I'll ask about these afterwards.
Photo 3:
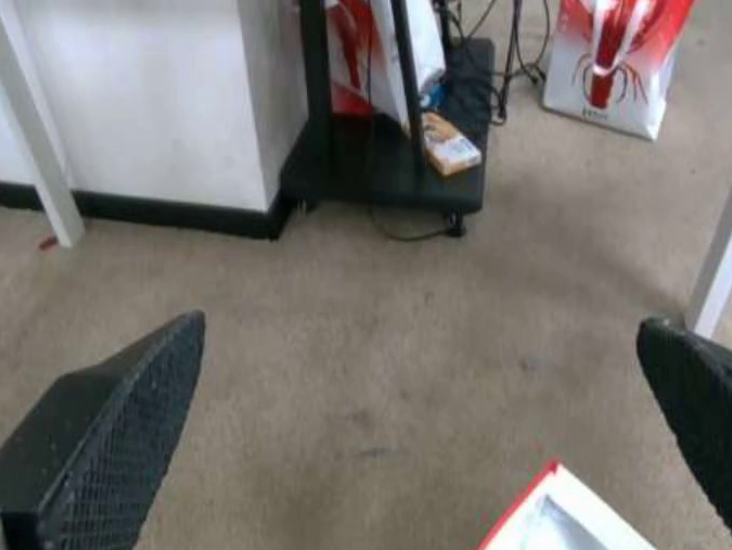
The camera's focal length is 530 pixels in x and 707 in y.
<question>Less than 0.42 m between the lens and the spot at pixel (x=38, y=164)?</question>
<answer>Nope</answer>
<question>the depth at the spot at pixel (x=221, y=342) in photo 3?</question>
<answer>0.879 m</answer>
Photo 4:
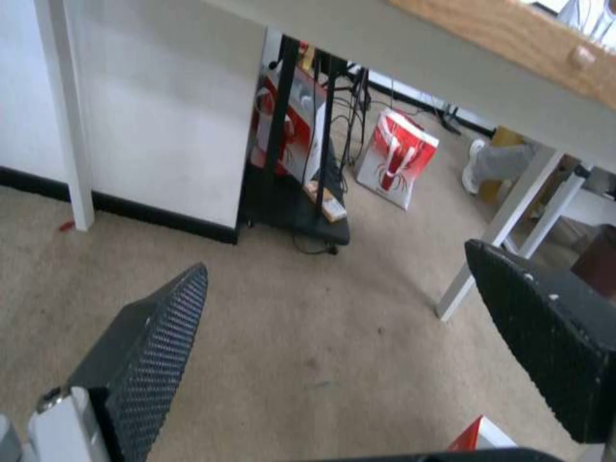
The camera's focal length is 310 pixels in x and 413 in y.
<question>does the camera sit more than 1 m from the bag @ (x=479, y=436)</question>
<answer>Nope</answer>
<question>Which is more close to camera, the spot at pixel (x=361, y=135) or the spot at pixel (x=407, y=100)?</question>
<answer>The spot at pixel (x=361, y=135)</answer>
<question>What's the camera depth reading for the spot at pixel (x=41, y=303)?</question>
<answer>0.706 m</answer>
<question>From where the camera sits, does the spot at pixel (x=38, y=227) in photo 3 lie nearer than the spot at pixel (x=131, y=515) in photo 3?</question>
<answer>Nope</answer>
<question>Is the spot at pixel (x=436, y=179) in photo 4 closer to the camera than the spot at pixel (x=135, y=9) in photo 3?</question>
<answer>Nope</answer>
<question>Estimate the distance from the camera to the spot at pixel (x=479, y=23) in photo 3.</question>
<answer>1.652 m</answer>
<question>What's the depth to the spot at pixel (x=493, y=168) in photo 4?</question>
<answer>1.823 m</answer>
